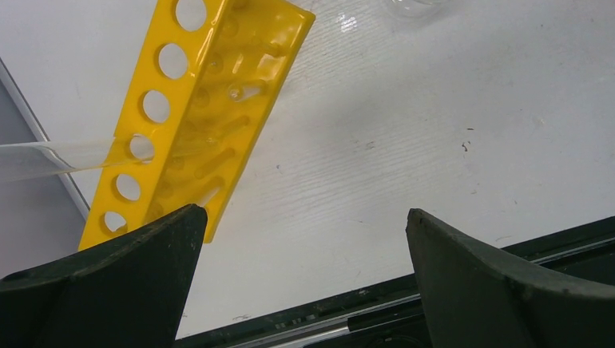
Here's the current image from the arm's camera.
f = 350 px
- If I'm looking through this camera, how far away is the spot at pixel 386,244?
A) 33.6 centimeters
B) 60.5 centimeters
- A) 33.6 centimeters
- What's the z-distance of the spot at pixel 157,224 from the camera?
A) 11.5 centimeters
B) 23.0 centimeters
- A) 11.5 centimeters
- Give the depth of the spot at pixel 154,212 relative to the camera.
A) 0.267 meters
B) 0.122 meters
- A) 0.267 meters
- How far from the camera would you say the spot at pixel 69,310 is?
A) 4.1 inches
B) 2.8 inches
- B) 2.8 inches
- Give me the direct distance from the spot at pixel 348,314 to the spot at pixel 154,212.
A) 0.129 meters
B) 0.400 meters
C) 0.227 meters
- C) 0.227 meters
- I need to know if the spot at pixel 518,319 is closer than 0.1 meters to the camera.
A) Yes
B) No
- A) Yes
